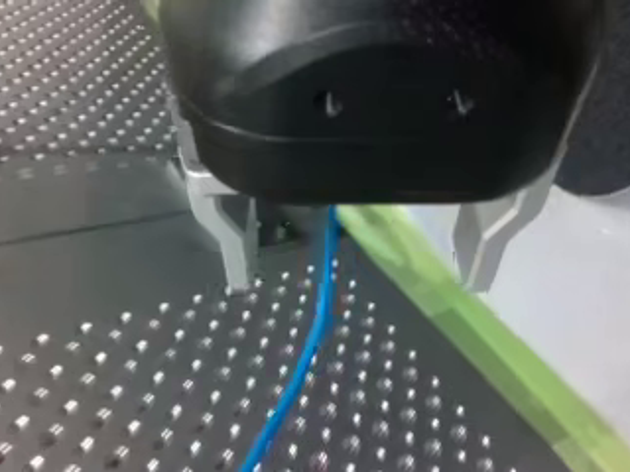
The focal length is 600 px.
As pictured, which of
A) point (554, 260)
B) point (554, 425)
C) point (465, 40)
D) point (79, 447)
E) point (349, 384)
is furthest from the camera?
point (554, 260)

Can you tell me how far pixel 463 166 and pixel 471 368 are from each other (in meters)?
0.286

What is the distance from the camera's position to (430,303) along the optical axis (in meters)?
0.382

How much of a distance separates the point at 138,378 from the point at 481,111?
0.788ft

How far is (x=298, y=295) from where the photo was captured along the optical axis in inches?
13.90

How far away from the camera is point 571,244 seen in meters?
0.498

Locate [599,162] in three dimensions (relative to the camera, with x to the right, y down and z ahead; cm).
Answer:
(26.7, -6.9, 56.9)

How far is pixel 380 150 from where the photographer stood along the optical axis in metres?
0.084

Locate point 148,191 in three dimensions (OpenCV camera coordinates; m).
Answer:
(-0.107, -0.028, 0.384)

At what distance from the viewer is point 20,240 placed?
32.1 cm

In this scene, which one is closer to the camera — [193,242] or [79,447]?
[79,447]

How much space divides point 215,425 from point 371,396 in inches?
3.34

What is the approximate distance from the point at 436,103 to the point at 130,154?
362 millimetres

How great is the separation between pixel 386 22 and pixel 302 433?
243 mm

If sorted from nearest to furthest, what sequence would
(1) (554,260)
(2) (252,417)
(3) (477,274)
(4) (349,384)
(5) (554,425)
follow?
(3) (477,274)
(2) (252,417)
(4) (349,384)
(5) (554,425)
(1) (554,260)

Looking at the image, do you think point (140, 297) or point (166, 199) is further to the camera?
point (166, 199)

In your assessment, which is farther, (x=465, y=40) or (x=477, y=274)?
(x=477, y=274)

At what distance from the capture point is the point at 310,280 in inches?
14.44

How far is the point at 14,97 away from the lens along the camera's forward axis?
1.374 feet

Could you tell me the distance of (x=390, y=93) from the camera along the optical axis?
0.253ft

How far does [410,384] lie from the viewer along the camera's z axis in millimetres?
326

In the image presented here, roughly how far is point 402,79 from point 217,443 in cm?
22.7

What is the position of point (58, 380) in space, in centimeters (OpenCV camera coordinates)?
(-11.5, 6.5, 26.6)
